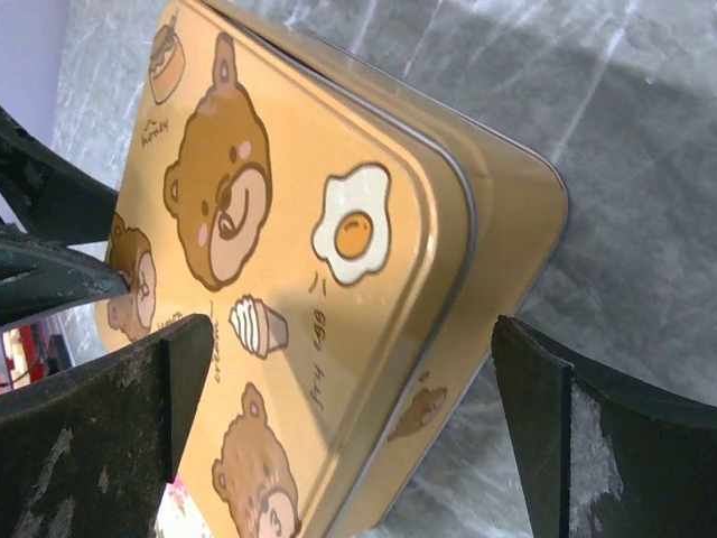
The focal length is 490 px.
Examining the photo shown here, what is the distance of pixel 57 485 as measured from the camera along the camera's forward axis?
7.9cm

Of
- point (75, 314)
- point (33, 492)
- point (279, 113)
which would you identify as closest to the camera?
point (33, 492)

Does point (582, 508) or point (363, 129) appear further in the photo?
point (363, 129)

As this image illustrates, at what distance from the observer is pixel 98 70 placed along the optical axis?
18.79 inches

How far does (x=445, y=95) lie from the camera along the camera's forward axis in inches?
7.13

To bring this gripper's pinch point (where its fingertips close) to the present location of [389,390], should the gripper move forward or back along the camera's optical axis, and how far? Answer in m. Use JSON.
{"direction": "back", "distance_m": 0.021}

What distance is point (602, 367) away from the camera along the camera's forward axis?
0.323ft

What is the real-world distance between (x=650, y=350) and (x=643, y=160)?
0.05m

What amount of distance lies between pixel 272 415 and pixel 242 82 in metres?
0.11

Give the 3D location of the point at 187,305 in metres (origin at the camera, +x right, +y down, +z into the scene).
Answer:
(-0.069, 0.015, 0.197)

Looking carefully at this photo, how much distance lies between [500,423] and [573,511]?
0.08m

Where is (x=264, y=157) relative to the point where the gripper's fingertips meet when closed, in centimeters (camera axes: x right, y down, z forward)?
(-2.7, -5.3, 0.3)

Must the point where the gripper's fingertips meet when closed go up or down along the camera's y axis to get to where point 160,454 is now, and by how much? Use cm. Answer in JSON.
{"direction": "down", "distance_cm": 2.6}

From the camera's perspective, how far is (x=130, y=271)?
0.782ft

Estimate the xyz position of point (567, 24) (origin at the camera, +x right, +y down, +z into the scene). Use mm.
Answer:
(65, -76, 147)

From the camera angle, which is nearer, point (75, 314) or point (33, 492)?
point (33, 492)

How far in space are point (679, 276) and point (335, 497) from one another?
0.12 metres

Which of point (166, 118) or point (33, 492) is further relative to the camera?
point (166, 118)

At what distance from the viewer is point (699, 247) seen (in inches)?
4.89

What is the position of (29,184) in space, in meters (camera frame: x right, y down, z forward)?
(-0.177, -0.046, 0.264)

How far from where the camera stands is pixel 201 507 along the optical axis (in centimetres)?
20.0

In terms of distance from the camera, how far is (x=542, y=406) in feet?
0.35

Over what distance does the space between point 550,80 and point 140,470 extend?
15.7cm

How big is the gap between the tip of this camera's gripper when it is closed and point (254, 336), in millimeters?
35

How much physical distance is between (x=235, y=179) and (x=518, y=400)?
11.3cm

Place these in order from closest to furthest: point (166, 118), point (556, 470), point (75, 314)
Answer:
point (556, 470), point (166, 118), point (75, 314)

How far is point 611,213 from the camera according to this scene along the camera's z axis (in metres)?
0.14
